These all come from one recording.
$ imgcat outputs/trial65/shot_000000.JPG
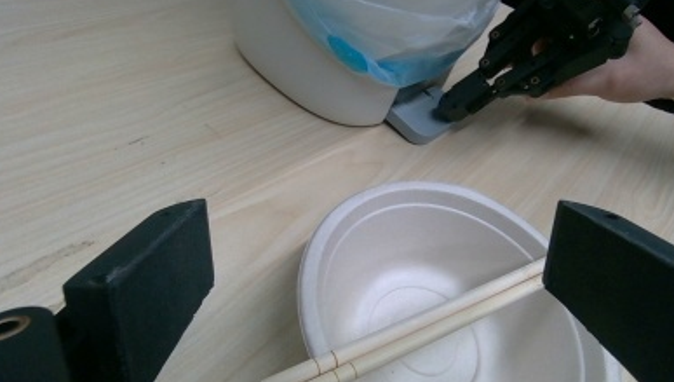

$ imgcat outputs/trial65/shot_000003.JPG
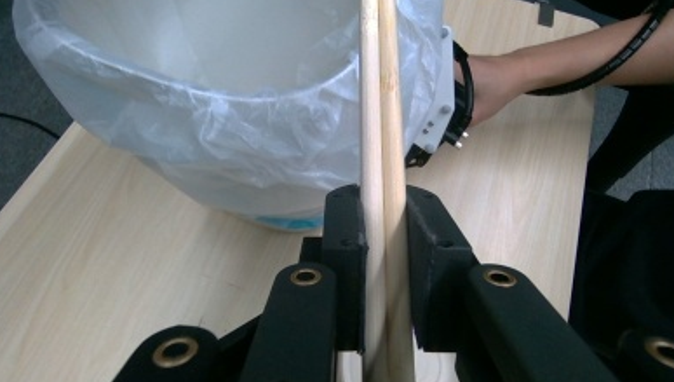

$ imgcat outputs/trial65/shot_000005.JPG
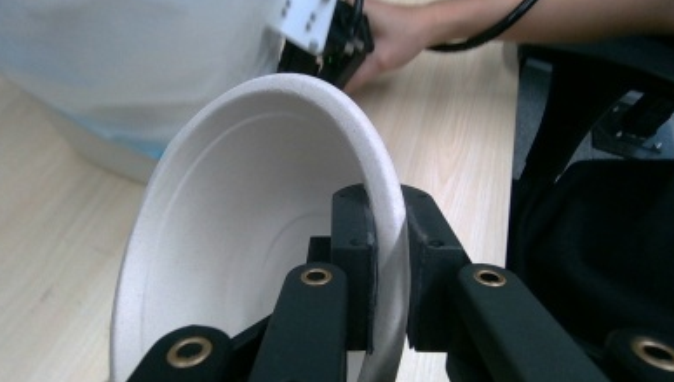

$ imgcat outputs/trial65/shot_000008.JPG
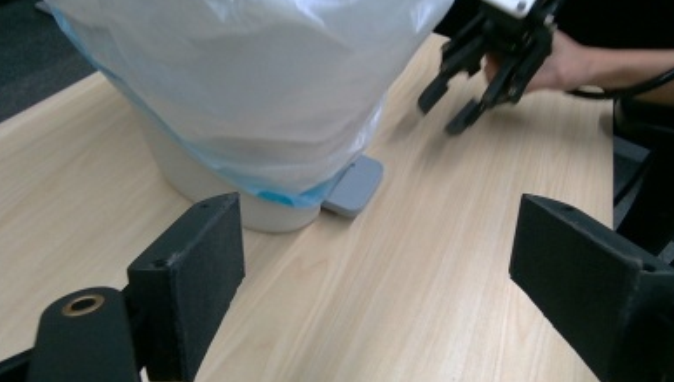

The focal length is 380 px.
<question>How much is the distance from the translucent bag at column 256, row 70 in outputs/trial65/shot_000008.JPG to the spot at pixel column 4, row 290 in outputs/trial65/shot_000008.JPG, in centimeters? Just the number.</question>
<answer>27.0</answer>
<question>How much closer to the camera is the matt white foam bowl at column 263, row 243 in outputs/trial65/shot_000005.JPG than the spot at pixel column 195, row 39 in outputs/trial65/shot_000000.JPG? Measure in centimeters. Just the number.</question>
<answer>14.4</answer>
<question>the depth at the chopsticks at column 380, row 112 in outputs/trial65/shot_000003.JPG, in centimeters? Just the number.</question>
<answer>11.6</answer>
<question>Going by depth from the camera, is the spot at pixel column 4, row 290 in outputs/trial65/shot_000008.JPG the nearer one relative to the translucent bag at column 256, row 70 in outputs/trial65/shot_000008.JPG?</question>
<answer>no</answer>
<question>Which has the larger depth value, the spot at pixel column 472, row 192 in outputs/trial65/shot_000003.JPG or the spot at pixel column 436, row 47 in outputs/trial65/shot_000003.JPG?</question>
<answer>spot at pixel column 472, row 192 in outputs/trial65/shot_000003.JPG</answer>
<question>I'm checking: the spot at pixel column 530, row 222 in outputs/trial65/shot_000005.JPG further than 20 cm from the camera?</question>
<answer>yes</answer>
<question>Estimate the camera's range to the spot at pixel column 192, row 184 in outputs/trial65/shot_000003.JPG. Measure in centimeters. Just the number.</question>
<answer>22.6</answer>
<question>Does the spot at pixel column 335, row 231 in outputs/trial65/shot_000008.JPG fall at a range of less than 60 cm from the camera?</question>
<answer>yes</answer>
